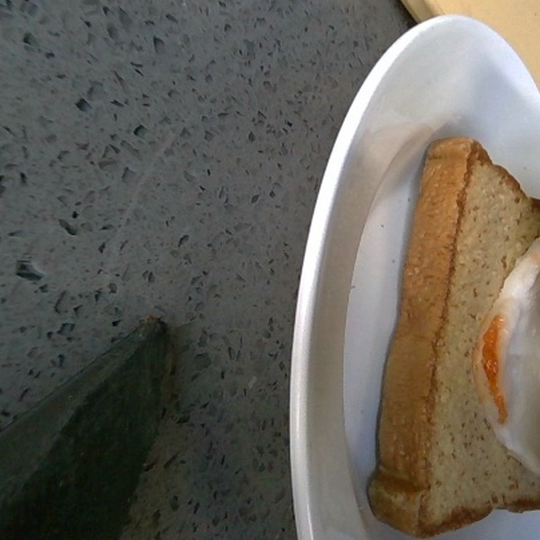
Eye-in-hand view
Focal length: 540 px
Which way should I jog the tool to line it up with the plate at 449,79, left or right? right
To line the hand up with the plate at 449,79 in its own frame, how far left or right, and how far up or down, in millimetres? 25 right; 29 up
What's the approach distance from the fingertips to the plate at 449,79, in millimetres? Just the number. 77
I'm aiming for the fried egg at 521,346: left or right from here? right
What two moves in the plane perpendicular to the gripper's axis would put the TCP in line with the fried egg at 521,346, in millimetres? 49 right; 44 down
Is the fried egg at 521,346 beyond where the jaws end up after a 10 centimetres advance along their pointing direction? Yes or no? no
